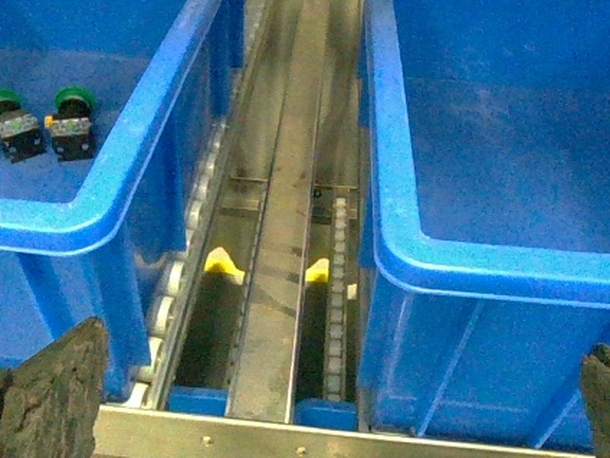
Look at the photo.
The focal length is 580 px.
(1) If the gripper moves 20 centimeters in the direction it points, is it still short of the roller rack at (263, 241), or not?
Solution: Yes.
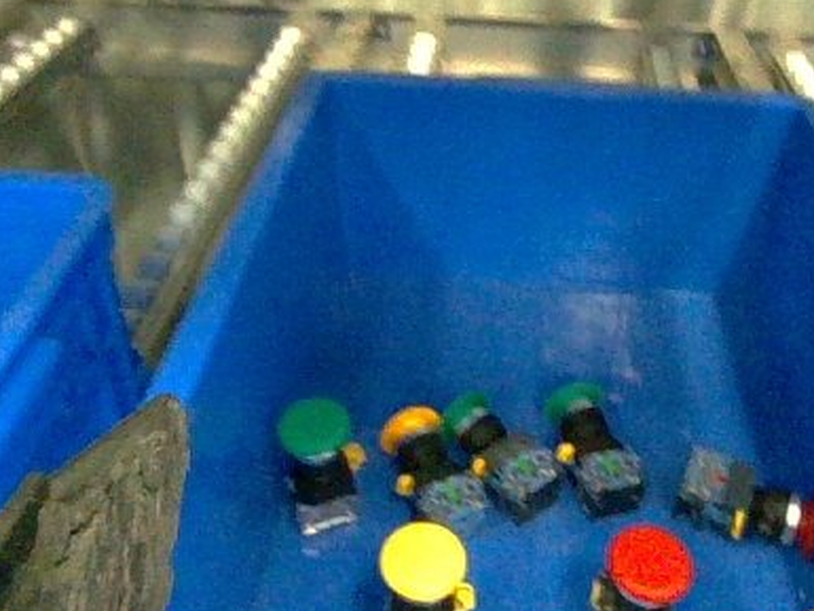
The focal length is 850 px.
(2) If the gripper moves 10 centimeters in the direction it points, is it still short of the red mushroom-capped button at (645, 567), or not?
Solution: Yes.
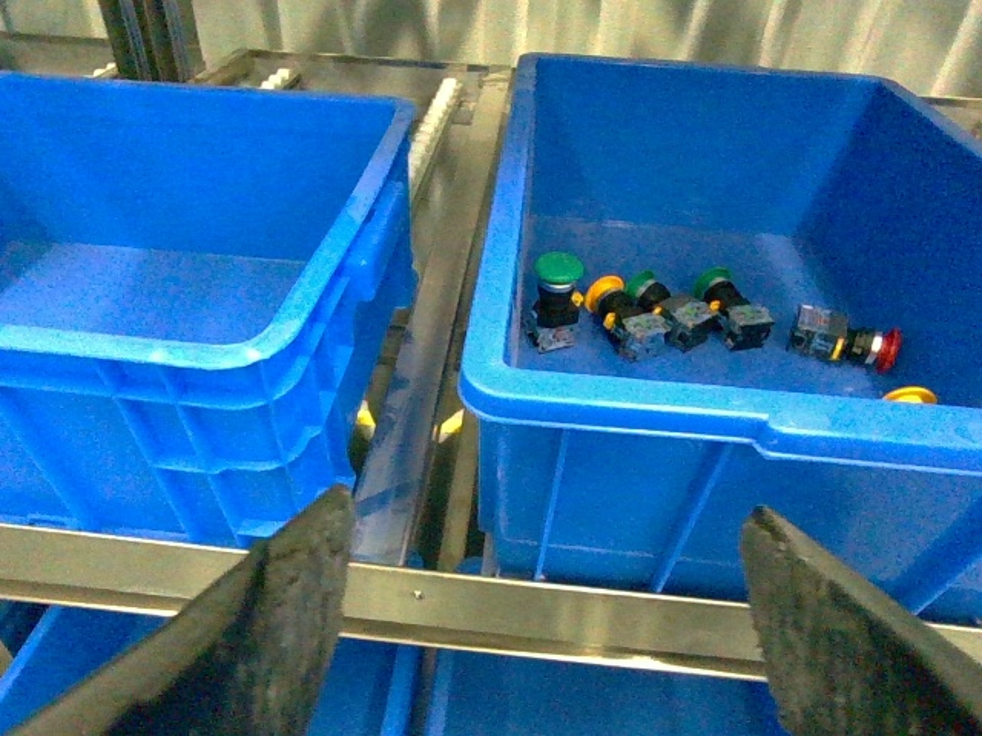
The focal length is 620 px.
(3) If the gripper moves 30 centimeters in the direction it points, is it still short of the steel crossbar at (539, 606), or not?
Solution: No.
